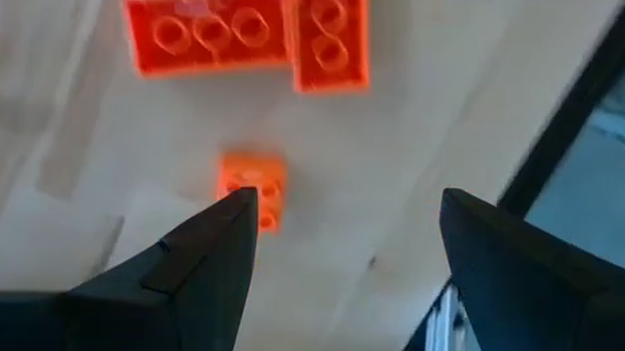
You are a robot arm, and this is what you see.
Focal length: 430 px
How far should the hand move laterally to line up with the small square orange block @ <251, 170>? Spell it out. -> four centimetres to the left
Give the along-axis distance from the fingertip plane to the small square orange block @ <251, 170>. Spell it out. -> ten centimetres
